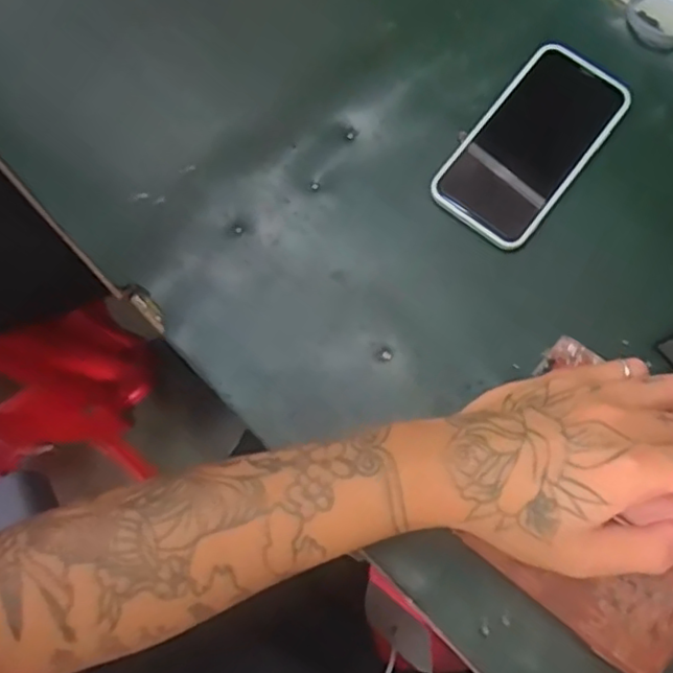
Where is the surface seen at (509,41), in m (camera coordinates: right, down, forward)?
(0.122, -0.210, 0.456)

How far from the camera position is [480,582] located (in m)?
0.403

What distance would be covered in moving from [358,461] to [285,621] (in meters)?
0.278

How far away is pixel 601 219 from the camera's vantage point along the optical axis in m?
0.437

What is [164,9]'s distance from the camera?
55.9 centimetres

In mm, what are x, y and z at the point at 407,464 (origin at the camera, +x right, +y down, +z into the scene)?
(36, 64, 339)

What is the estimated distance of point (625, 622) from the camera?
1.145 ft

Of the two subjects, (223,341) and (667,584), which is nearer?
(667,584)

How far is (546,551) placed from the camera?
318 millimetres

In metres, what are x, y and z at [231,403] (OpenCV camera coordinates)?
(-0.065, 0.042, 0.427)

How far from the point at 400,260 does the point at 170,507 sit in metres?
0.207

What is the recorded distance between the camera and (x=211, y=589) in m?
0.335

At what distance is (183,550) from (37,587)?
66mm

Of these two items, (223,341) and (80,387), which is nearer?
(223,341)

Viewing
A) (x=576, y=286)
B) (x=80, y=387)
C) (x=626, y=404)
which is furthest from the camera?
(x=80, y=387)

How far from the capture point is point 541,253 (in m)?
0.431

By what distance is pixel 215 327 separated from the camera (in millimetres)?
433

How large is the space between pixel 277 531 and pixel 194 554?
0.132 feet

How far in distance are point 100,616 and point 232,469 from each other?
8.8 cm

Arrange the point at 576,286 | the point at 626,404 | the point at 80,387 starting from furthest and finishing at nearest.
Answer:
the point at 80,387 → the point at 576,286 → the point at 626,404

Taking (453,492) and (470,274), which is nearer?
(453,492)

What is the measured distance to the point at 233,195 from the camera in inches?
17.84

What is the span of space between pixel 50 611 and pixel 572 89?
43.5 centimetres
